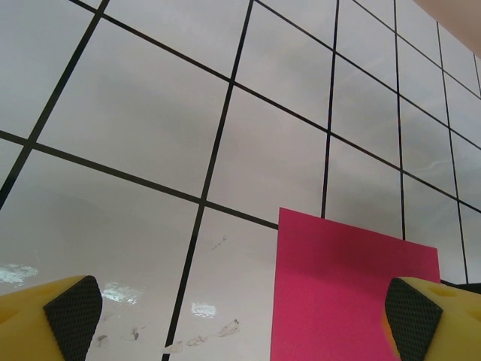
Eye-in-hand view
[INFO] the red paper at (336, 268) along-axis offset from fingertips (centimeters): 11
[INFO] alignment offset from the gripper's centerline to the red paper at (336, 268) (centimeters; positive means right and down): 7, 9
